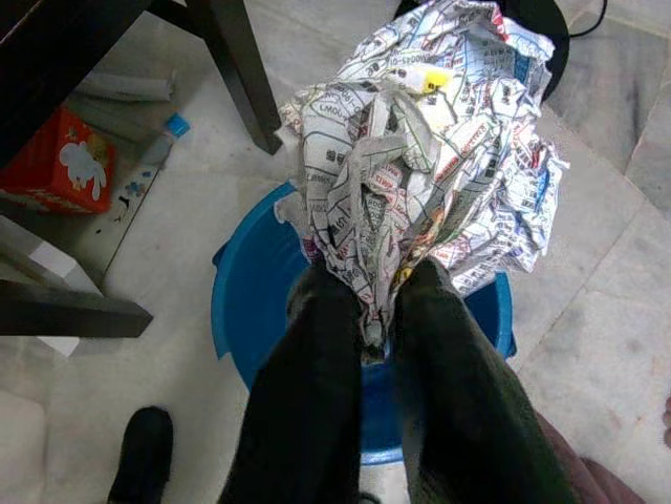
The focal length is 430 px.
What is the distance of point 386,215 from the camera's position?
83mm

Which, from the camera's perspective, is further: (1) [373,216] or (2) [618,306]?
(2) [618,306]

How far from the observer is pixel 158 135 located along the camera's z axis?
2.267ft

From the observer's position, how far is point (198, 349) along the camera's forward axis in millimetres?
638

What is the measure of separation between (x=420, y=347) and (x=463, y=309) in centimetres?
1.1

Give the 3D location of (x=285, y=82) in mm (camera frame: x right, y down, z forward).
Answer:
(-80, -278, 712)

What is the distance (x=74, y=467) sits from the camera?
2.005ft

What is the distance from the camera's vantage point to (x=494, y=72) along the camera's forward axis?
9.9cm

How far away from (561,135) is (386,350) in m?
0.731

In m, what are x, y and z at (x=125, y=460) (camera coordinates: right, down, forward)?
(-0.276, 0.279, 0.566)

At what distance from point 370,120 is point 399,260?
3.0 cm

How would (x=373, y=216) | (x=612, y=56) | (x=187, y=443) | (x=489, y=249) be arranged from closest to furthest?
1. (x=373, y=216)
2. (x=489, y=249)
3. (x=187, y=443)
4. (x=612, y=56)

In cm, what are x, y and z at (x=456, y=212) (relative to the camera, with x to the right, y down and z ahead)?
(2.7, -0.8, 9.4)

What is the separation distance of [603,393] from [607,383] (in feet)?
0.049

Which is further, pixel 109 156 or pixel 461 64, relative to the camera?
pixel 109 156

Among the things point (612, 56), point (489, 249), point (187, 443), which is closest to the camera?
point (489, 249)

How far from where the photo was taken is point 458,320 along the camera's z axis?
67 millimetres

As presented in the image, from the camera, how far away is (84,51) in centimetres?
29.7

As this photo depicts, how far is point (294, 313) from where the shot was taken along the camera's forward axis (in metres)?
0.073

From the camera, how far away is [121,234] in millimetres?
663

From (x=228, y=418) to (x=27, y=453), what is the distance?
28.9cm

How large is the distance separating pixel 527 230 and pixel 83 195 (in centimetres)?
63.9
